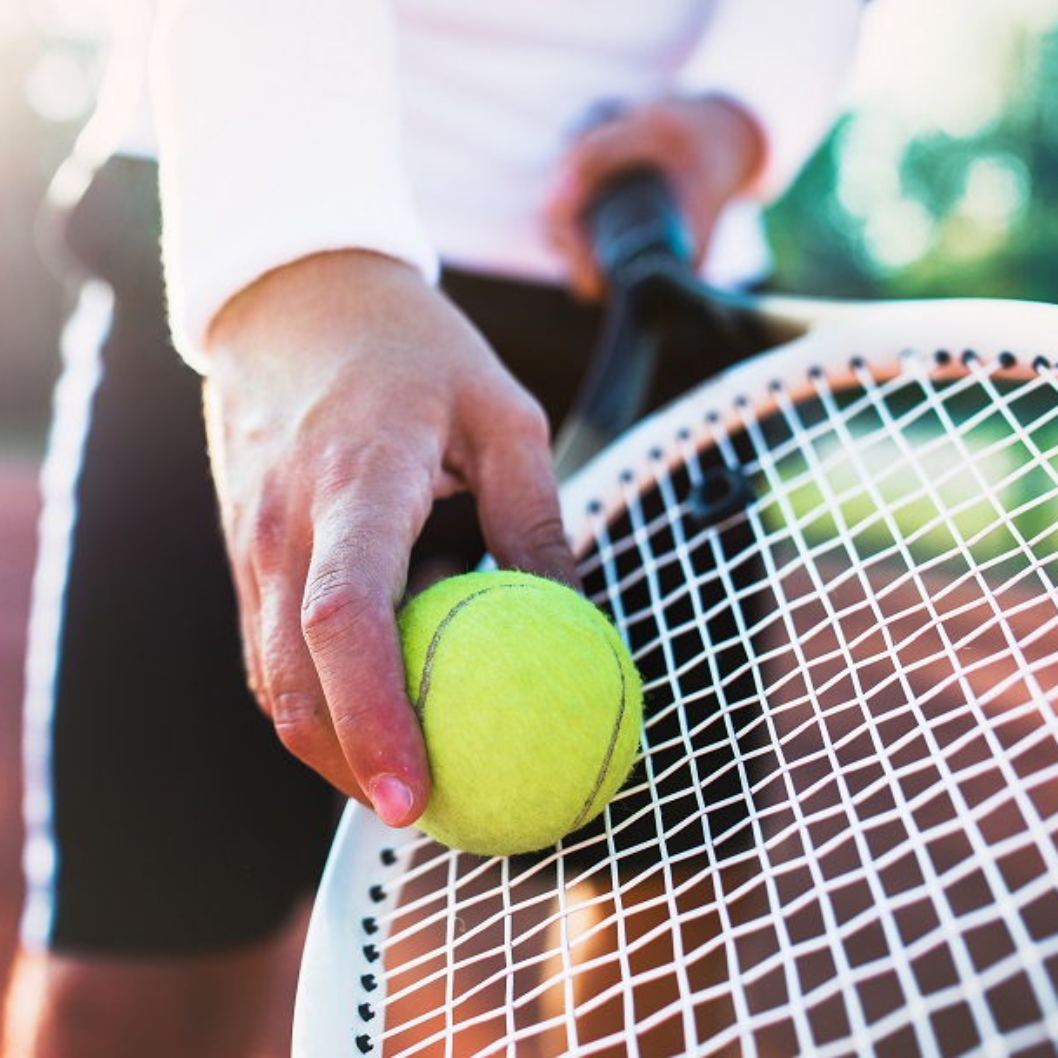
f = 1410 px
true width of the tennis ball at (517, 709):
7 cm
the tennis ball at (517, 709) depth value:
33 cm
